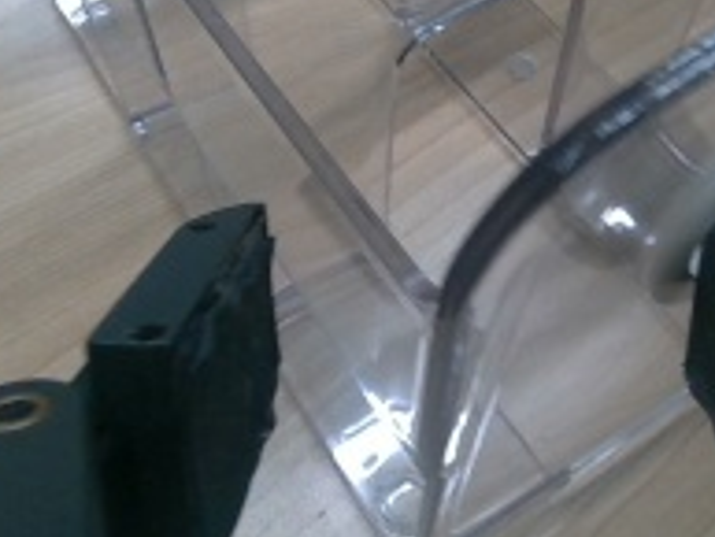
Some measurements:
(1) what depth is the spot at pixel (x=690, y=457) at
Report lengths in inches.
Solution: 7.6 in, roughly.
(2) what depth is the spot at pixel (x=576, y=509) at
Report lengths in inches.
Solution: 7.3 in, roughly.
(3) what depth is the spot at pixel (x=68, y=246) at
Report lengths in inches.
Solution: 9.1 in, roughly.
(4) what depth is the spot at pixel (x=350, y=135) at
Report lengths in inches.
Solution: 10.0 in, roughly.
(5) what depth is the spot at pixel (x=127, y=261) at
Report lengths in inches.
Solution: 9.0 in, roughly.
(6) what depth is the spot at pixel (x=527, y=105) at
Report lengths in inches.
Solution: 10.2 in, roughly.
